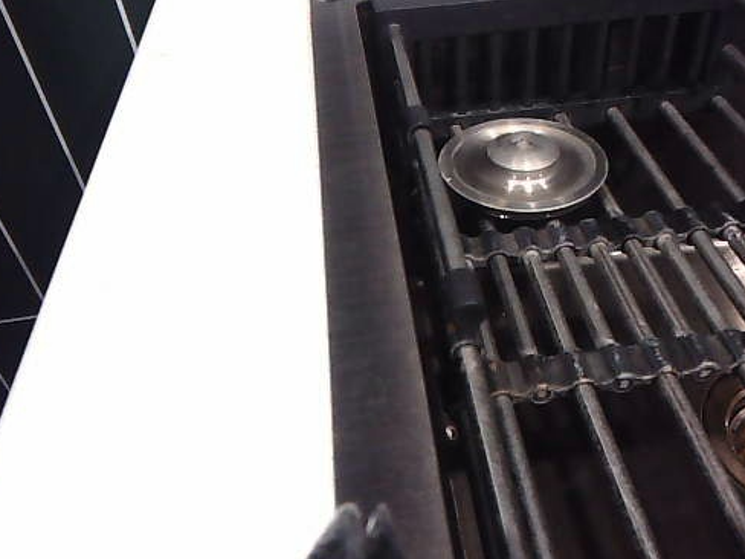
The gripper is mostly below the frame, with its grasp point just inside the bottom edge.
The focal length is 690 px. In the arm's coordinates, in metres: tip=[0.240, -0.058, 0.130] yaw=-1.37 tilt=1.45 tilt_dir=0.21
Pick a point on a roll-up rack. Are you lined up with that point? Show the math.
Roll-up rack: pixel (646, 348)
Where the gripper would land if lowered straight down: below the image
Offset right in the image ≈ 0.084 m
Offset up in the image ≈ 0.147 m
Image right, in the arm's axes = (cos(yaw), sin(yaw)) = (cos(-1.37), sin(-1.37)) = (0.199, -0.980)
Image up, in the arm's axes = (-sin(yaw), cos(yaw)) = (0.980, 0.199)
Move = offset right · image right + offset up · image up = 0.084 · (0.199, -0.980) + 0.147 · (0.980, 0.199) = (0.161, -0.053) m
New position = tip + move = (0.240, -0.058) + (0.161, -0.053) = (0.401, -0.111) m
Length of the move = √(0.161² + (-0.053)²) = 0.169 m
Lined up (within 0.02 m)? 0.169 ≥ 0.02, so no
